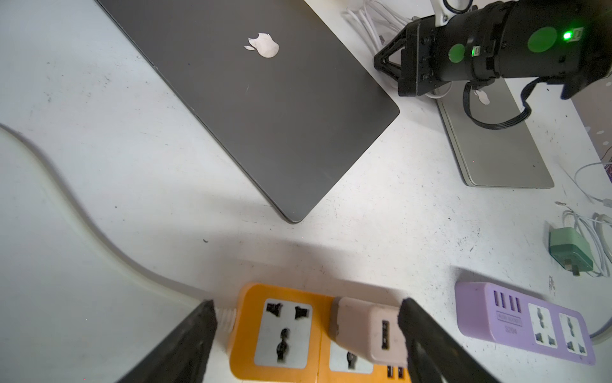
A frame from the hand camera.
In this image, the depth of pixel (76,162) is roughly 15.2 cm.
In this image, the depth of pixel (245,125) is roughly 19.5 cm.
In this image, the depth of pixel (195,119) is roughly 19.1 cm.
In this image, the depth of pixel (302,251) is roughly 18.7 cm.
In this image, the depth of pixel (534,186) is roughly 33.4 cm.
